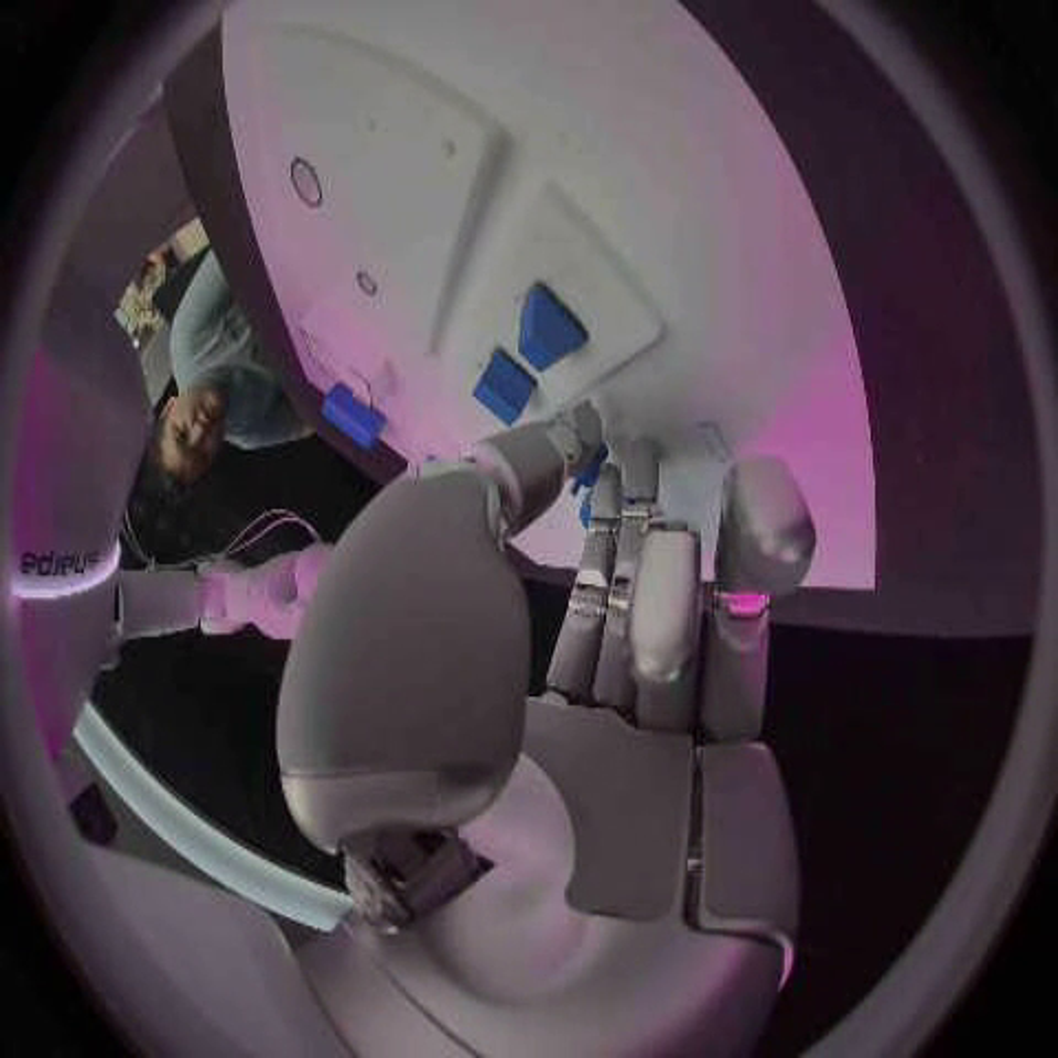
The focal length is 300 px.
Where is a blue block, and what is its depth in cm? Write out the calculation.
Pixel: (552, 331)
Endpoints: (523, 309), (568, 354)
Apparent span = √((568 − 523)² + (354 − 309)²) = 64 px
Real span ≈ 1.9 cm
Depth = focal length × real span ÷ apparent span = 300 × 1.9 ÷ 64 = 8.9 cm
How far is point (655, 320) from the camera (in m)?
0.080
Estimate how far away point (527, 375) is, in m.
0.122
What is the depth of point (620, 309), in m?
0.081
